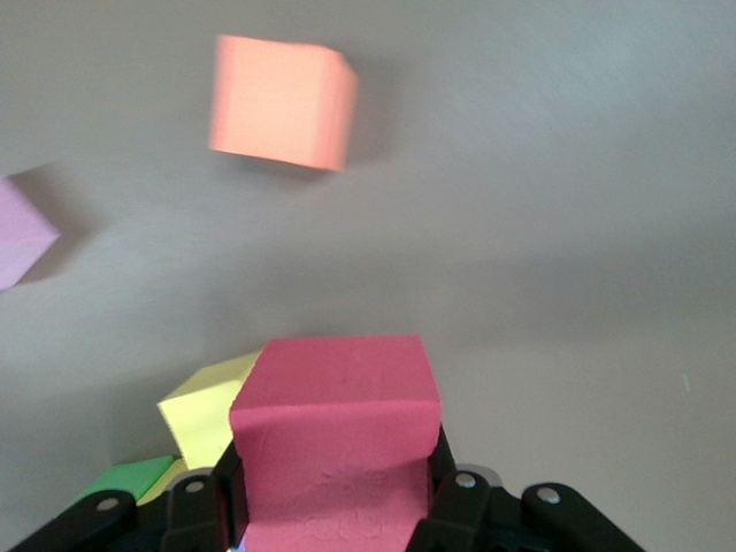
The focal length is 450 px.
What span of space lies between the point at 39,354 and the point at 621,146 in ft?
1.53

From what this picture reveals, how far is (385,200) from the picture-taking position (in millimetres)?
303

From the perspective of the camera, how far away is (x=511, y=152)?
0.29 m

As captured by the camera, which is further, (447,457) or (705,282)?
(705,282)

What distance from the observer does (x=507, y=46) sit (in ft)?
0.90

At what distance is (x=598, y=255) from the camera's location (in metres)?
0.29

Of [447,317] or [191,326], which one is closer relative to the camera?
[447,317]

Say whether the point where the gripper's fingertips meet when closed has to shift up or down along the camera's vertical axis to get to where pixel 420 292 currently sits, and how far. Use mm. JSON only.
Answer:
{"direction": "up", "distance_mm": 49}

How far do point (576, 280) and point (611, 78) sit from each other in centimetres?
12.7

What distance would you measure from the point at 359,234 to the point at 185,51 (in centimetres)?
17.2

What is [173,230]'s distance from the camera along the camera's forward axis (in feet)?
1.08

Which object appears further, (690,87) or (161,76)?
(161,76)

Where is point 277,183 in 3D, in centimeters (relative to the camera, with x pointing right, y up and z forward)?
(-6.5, 6.6, 31.0)

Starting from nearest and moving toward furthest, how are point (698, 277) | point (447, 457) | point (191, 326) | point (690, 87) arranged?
point (447, 457), point (690, 87), point (698, 277), point (191, 326)

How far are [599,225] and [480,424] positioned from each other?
0.16 m

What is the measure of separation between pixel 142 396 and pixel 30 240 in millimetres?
144

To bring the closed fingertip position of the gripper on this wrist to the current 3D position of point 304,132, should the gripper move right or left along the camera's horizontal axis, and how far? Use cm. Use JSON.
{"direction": "left", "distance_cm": 2.5}

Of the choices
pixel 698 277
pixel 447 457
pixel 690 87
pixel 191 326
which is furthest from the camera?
pixel 191 326

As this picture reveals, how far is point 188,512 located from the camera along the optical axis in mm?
102

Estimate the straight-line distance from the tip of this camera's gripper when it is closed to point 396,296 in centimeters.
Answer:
16.2

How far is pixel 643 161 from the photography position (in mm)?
278

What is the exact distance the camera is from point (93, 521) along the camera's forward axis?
0.323 ft

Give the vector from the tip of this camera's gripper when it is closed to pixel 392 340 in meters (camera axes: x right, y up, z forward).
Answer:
(0.019, 0.035, 0.008)

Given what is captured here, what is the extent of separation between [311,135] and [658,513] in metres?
0.36

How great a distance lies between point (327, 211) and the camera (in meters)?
0.31

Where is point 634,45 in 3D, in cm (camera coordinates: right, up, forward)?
(15.9, 14.0, 26.6)

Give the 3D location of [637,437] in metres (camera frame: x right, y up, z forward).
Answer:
(0.191, -0.114, 0.315)
